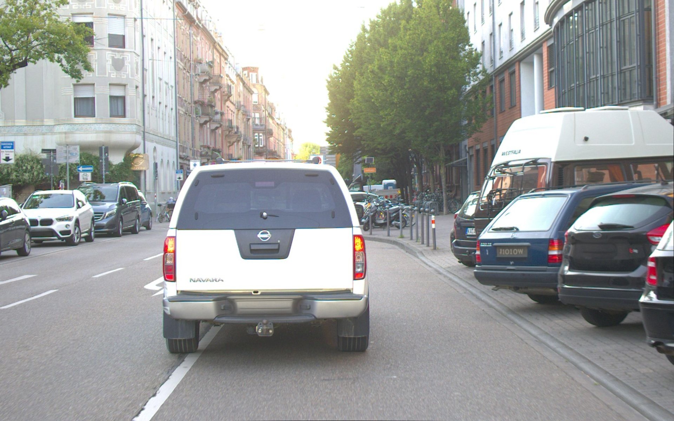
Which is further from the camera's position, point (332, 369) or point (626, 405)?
point (332, 369)

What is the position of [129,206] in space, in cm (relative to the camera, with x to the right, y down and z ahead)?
(-698, 0, 4091)

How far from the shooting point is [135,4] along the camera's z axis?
209 feet

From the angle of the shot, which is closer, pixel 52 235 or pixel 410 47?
pixel 52 235

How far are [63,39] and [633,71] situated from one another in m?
23.8

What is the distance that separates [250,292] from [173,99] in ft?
234

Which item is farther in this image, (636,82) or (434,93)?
(434,93)

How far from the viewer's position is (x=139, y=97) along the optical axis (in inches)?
2516

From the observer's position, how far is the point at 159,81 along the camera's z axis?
73763 mm

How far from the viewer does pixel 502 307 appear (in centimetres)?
1546

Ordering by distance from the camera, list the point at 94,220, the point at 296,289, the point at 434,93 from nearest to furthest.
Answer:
1. the point at 296,289
2. the point at 94,220
3. the point at 434,93

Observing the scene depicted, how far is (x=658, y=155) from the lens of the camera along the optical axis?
17.4 meters

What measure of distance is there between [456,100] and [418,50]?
2.91 meters

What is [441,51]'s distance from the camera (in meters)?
56.4

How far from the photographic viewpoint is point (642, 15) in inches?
1300

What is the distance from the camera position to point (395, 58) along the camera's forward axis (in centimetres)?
5727

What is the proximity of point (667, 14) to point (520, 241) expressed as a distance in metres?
19.9

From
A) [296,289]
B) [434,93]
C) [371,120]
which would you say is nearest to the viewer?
[296,289]

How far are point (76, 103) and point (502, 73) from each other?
22508 mm

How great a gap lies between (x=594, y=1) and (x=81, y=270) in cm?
2005

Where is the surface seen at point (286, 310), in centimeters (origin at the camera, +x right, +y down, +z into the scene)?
(-39, 85, 985)

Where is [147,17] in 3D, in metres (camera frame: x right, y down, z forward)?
(-10.18, -10.20, 65.53)

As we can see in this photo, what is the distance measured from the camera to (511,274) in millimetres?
14206
